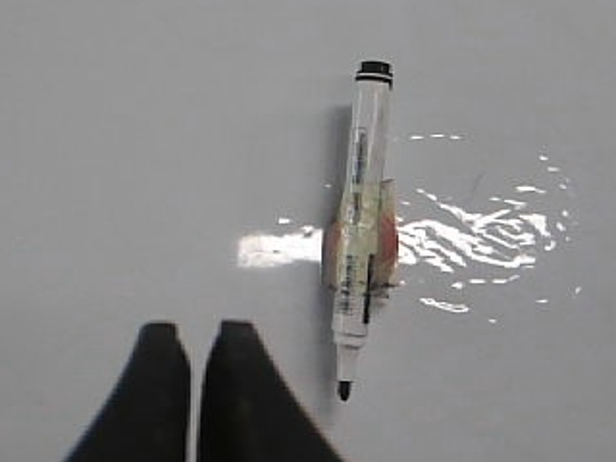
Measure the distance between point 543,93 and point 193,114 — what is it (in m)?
0.154

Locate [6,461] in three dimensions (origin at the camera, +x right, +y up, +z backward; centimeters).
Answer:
(-12.3, -9.3, -39.0)

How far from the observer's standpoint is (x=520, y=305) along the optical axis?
1.388 ft

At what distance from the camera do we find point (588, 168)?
1.411ft

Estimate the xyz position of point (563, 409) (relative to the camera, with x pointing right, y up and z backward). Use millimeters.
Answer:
(104, -72, -424)

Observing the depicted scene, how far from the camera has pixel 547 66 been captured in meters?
0.431

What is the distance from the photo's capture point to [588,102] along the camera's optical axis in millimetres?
432

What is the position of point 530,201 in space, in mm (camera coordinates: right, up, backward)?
(95, 14, -426)

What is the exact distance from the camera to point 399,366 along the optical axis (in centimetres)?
41.5

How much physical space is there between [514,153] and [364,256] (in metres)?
0.087

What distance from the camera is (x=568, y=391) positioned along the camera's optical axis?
42.4 cm

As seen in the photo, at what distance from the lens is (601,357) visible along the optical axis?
427 millimetres

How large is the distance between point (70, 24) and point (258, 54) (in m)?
0.085

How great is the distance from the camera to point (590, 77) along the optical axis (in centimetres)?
43.3

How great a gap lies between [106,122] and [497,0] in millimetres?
183

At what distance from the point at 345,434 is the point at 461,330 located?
6.5cm

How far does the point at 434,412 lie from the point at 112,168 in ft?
0.555

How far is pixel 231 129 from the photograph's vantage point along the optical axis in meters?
0.411
